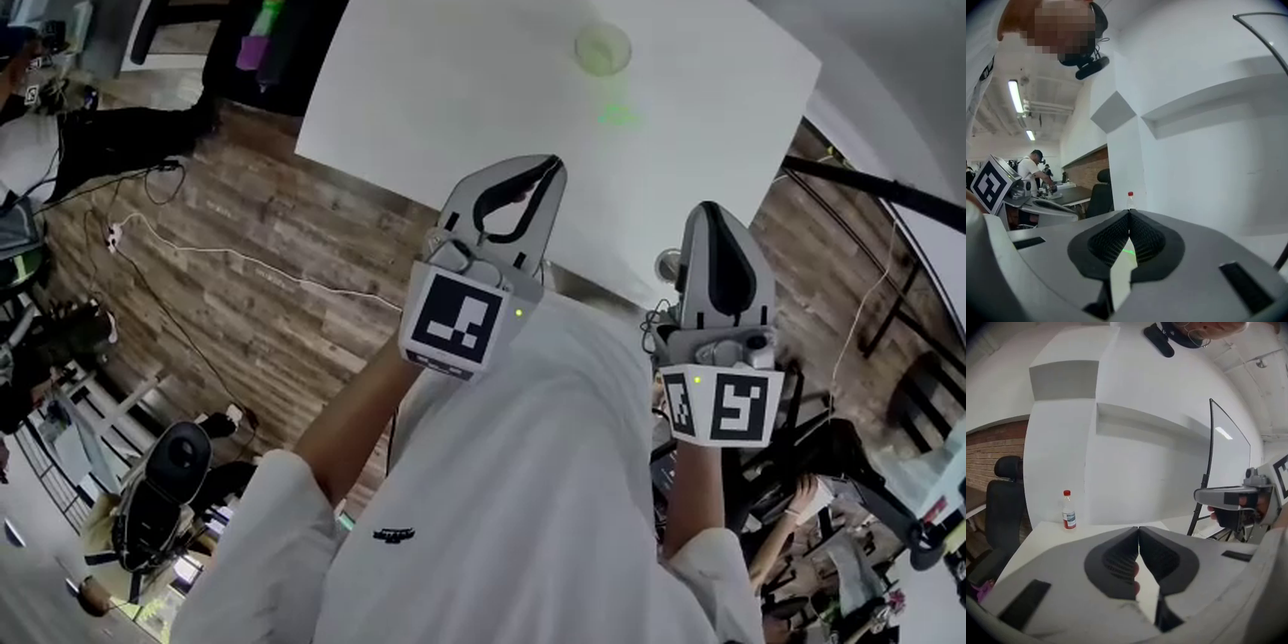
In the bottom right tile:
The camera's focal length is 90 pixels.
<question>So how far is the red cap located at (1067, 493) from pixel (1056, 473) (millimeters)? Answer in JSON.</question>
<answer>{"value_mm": 141}</answer>
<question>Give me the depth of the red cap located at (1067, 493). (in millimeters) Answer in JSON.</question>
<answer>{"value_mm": 397}</answer>
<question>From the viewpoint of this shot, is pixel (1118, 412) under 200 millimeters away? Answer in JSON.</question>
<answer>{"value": false}</answer>
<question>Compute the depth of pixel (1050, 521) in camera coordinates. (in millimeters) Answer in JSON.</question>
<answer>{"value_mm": 463}</answer>
